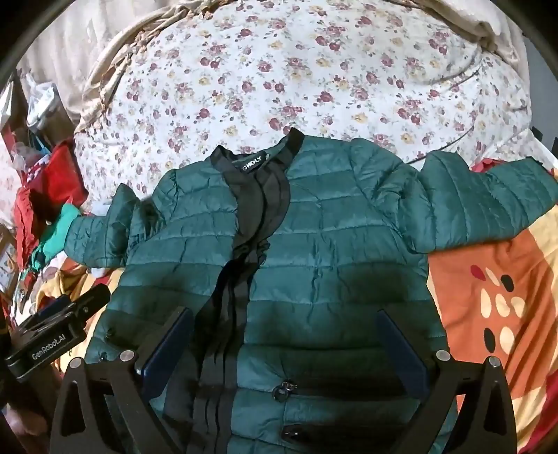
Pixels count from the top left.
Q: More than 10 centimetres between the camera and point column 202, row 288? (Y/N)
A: Y
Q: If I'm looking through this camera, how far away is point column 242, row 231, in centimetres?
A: 29.2 centimetres
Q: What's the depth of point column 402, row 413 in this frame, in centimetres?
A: 11.3 centimetres
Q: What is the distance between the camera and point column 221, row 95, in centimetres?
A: 35.7 centimetres
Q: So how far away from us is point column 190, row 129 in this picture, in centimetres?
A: 39.4 centimetres
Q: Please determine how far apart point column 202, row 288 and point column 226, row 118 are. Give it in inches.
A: 13.4 inches
